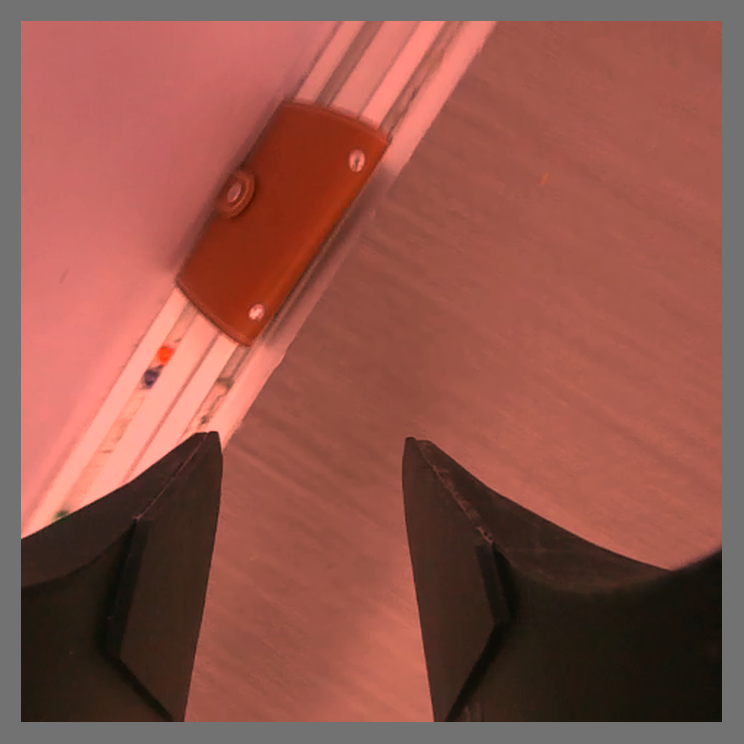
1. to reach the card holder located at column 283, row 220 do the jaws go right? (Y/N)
N
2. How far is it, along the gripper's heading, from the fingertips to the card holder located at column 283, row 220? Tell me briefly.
I'd say 14 centimeters.
